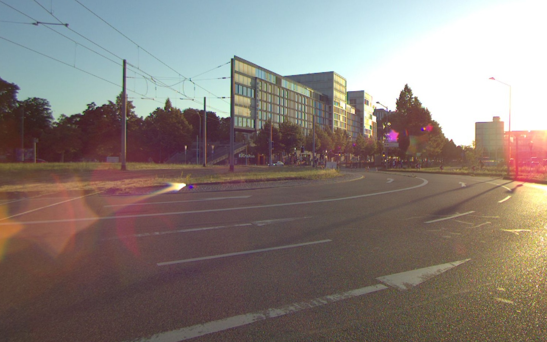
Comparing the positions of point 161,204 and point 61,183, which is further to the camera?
point 61,183

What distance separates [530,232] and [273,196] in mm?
7314

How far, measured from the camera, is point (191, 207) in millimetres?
9757

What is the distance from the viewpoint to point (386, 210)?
9.31 meters

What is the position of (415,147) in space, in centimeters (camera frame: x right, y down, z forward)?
(2517, -403, 6412)

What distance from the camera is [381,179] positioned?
1994 centimetres

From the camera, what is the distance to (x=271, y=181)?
16786 mm

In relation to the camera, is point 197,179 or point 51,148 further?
point 51,148

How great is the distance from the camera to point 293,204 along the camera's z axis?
10.3 metres

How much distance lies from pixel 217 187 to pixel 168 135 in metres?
60.5

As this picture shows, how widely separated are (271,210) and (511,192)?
1066cm

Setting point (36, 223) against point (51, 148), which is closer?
point (36, 223)

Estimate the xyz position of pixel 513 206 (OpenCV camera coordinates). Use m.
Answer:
(6.95, 0.99, 10.31)

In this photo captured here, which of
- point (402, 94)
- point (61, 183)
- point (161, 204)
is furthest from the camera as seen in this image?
point (402, 94)

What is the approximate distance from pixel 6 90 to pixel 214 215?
267ft

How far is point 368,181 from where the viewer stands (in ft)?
61.2

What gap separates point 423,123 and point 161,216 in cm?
6719

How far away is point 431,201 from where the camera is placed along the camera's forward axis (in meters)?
11.3

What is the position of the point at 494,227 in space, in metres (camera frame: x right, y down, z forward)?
(4.46, 1.10, 7.21)

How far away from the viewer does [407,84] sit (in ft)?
223

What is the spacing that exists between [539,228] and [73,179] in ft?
59.0

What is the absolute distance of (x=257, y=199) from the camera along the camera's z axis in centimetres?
1140

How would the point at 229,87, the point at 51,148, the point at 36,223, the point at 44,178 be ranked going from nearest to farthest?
the point at 36,223, the point at 44,178, the point at 229,87, the point at 51,148
